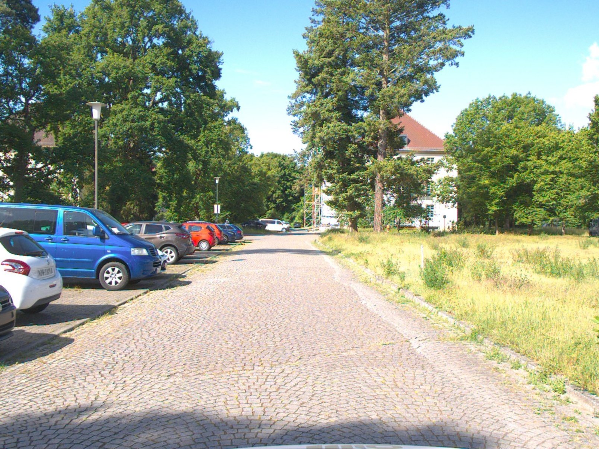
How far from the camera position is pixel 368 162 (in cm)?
6170

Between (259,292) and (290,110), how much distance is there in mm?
48273

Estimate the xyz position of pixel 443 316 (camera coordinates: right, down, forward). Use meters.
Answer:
(2.48, 1.52, 10.35)

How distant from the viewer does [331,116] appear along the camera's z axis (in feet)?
182

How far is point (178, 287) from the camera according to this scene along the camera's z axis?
15561 mm

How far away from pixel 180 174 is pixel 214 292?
51832 millimetres

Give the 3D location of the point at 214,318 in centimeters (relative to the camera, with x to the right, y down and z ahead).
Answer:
(-137, 145, 980)

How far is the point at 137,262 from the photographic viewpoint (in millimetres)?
14757

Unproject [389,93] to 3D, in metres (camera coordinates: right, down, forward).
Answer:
(7.58, -10.47, 50.51)

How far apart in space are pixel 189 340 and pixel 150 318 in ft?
7.06

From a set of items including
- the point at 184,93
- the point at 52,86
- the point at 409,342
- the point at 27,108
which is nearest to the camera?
the point at 409,342

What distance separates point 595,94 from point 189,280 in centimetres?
4061

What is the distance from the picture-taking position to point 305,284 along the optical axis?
15.2m

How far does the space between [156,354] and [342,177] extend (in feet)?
159

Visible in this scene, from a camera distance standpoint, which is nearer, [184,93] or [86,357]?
[86,357]

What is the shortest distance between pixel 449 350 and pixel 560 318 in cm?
191

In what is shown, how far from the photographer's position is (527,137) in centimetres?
5967

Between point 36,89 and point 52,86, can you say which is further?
point 52,86

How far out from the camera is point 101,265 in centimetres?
1487

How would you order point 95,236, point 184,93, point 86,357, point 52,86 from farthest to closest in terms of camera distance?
point 184,93 → point 52,86 → point 95,236 → point 86,357

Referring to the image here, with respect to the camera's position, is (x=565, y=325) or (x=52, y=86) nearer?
(x=565, y=325)

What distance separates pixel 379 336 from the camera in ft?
27.3

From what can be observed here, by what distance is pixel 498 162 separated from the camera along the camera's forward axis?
58091 mm
